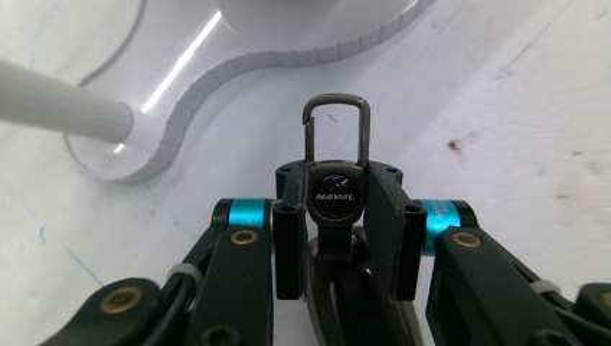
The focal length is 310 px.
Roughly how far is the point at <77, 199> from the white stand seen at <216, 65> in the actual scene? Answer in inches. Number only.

4.1

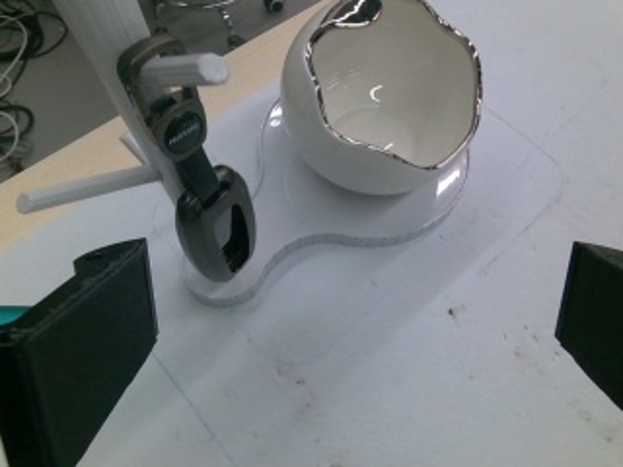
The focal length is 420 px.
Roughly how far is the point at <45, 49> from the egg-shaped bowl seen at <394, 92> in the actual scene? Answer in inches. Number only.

52.7

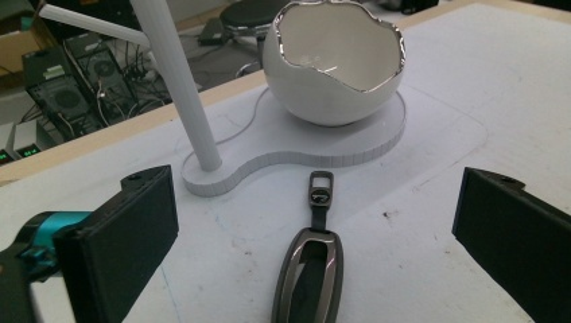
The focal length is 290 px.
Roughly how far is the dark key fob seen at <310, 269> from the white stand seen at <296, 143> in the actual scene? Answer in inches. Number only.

5.0

